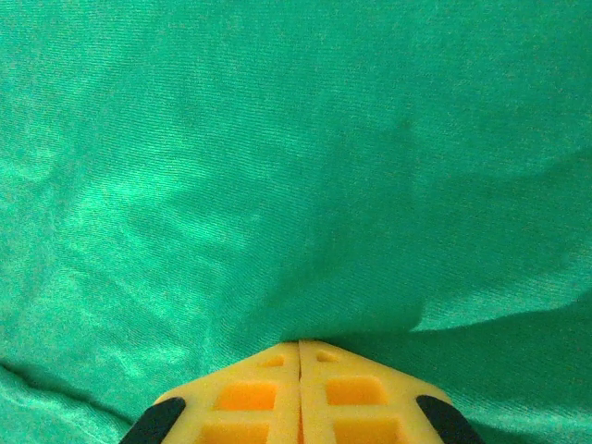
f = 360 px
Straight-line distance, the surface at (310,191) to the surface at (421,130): 2.8 cm.
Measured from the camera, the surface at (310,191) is 8.6 cm away.
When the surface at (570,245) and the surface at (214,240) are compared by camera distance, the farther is the surface at (214,240).
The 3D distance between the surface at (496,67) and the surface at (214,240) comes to 7.7 cm.
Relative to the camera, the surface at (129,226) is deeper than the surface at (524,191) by 4.9 cm.
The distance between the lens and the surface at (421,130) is 7.3 cm.
